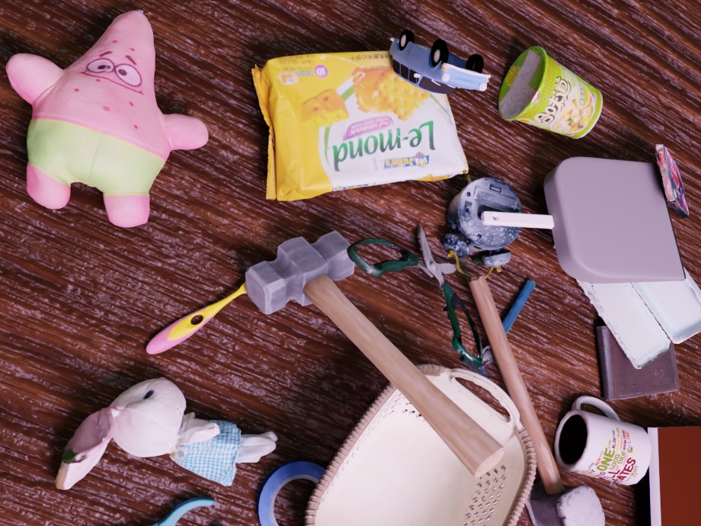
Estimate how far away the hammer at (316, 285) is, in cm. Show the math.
Opposite edges: (292, 238), (475, 476)
Real span parallel to the image plane: about 30.1 cm
Apparent span = sqrt((475 - 292)^2 + (476 - 238)^2) = 300 px
Focal length: about 700 px
Distance = focal length * real span / apparent span = 700 * 30.1 / 300 = 70.2 cm
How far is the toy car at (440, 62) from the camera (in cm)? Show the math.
Opposite edges: (389, 50), (488, 83)
Real span parallel to the image plane: about 11.2 cm
Apparent span = sqrt((488 - 389)^2 + (83 - 50)^2) = 104 px
Distance = focal length * real span / apparent span = 700 * 11.2 / 104 = 75.4 cm
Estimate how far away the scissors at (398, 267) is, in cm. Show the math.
Opposite edges: (347, 247), (487, 374)
Real span parallel to the image plane: about 20.8 cm
Apparent span = sqrt((487 - 347)^2 + (374 - 247)^2) = 189 px
Distance = focal length * real span / apparent span = 700 * 20.8 / 189 = 77.0 cm
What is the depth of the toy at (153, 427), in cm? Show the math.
Opposite edges: (65, 445), (277, 441)
Real span parallel to the image plane: about 20.8 cm
Apparent span = sqrt((277 - 65)^2 + (445 - 441)^2) = 212 px
Distance = focal length * real span / apparent span = 700 * 20.8 / 212 = 68.7 cm
